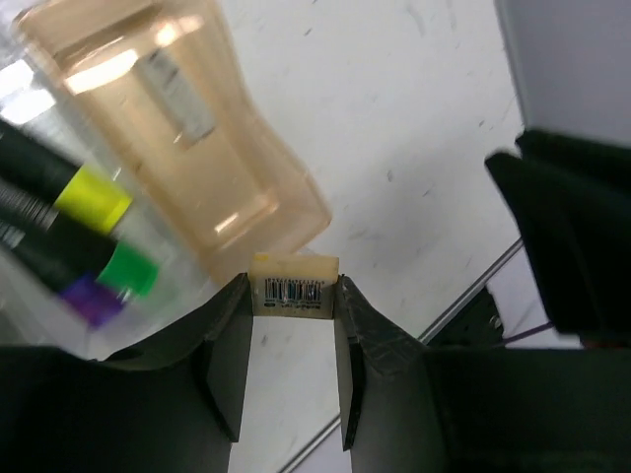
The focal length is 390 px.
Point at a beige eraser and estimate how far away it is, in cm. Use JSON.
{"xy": [292, 285], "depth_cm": 13.5}
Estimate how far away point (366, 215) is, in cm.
33.3
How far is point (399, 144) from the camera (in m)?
0.33
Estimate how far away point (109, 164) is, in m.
0.23
